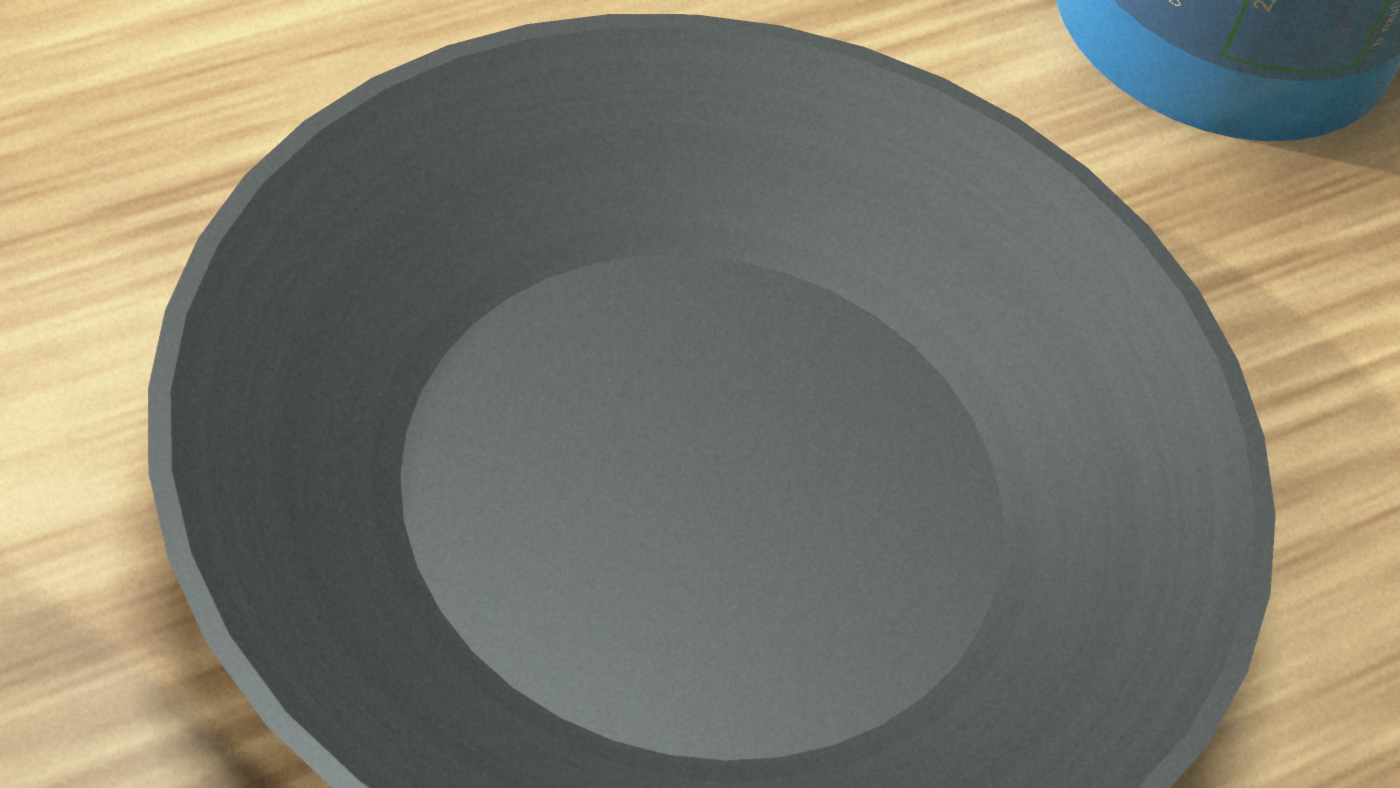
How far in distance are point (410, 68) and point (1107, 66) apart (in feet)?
0.415

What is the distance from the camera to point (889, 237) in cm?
36.9

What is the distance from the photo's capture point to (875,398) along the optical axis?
1.170 feet

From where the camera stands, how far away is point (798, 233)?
1.215 ft

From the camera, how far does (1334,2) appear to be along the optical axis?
1.254 feet

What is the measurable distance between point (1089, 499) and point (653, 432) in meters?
0.064

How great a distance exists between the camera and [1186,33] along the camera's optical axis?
15.53 inches

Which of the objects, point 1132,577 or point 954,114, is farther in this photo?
point 954,114

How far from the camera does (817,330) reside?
0.363 meters

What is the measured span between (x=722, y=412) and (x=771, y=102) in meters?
0.054

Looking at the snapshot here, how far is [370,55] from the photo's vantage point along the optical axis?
0.390 m

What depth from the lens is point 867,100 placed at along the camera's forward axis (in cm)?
37.3

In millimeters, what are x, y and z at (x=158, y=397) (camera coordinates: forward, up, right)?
(315, 0, -72)

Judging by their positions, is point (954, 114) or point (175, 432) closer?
point (175, 432)

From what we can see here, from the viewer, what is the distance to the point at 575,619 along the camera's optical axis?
326 millimetres

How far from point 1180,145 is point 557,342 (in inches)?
4.75

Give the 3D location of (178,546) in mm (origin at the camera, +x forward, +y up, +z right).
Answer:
(302, -20, -67)

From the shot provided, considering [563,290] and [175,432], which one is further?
[563,290]

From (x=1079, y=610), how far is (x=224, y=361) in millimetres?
124

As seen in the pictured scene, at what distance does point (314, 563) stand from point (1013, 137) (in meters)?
0.130

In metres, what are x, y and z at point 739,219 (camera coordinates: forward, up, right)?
(0.370, 0.027, 0.006)
